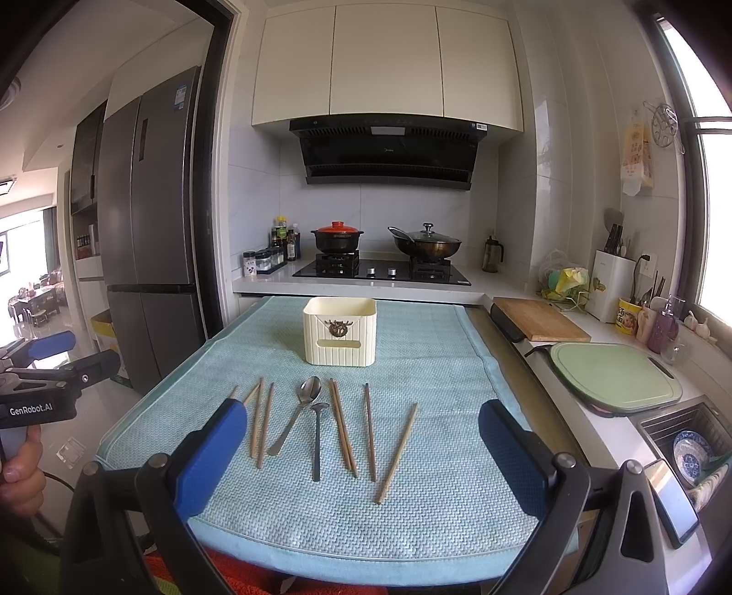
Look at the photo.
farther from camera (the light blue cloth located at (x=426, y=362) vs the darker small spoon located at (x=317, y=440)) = the light blue cloth
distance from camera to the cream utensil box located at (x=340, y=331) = 0.60 m
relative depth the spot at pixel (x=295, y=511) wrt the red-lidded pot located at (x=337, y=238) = -0.95 m
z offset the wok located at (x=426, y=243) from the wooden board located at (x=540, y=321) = 0.45 m
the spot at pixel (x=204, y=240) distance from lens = 0.98 m
